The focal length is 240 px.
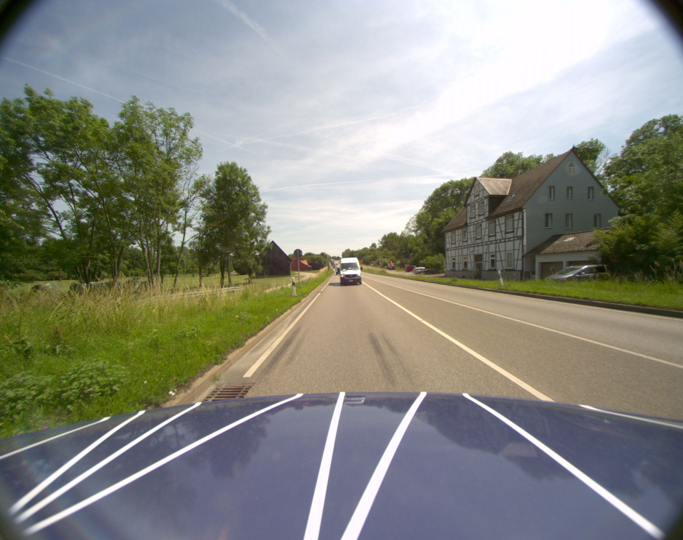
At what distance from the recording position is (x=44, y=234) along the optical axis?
14.2 metres

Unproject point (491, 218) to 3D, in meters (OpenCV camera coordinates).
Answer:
(19.26, -6.92, 31.01)

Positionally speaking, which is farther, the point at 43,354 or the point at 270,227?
the point at 270,227

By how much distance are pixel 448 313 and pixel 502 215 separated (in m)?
27.4

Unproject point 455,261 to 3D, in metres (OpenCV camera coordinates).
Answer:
(18.51, -1.80, 39.24)

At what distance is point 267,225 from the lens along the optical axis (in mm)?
26479

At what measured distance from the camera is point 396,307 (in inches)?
381

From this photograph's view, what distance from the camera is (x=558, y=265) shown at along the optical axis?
905 inches

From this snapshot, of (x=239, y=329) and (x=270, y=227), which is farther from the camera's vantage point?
(x=270, y=227)

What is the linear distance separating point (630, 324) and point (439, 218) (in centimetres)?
6717

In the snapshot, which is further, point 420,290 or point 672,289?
point 420,290

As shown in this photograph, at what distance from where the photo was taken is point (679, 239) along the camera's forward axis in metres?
15.2

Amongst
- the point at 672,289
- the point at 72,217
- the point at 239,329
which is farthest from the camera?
the point at 72,217

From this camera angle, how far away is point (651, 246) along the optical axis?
16.1m

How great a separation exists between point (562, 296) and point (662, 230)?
1508 cm

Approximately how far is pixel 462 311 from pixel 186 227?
17.8 m

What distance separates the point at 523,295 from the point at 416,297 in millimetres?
4747

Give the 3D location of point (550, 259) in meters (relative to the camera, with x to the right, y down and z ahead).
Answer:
(20.35, -1.30, 23.54)

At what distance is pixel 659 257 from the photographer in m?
15.4

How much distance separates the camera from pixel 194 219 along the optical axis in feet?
53.9

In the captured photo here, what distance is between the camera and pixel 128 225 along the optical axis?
17.4 m

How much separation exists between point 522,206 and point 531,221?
1968mm

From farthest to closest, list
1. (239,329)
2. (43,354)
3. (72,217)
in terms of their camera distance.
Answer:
(72,217), (239,329), (43,354)
